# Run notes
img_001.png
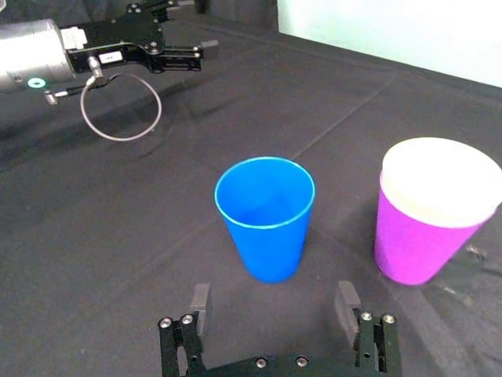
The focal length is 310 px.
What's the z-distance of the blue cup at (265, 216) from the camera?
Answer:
~25.3 cm
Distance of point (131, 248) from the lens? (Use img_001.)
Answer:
~27.9 cm
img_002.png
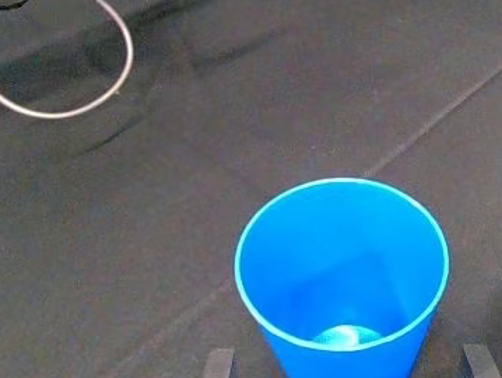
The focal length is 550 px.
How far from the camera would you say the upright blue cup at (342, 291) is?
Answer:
~22.0 cm
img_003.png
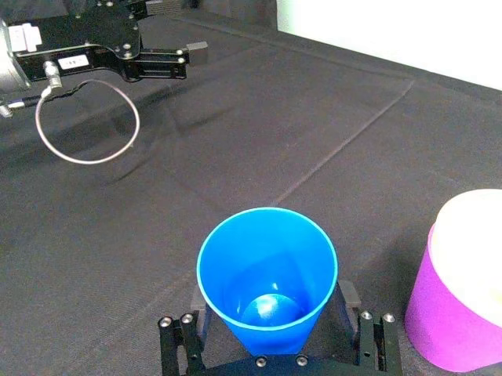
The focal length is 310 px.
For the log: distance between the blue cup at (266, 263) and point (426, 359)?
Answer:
~10.8 cm
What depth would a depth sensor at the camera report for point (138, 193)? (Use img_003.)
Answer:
~29.7 cm
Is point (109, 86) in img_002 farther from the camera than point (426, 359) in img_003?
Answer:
Yes
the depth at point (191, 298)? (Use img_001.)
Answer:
~23.9 cm
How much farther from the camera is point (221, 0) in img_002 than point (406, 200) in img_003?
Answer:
20.2 cm
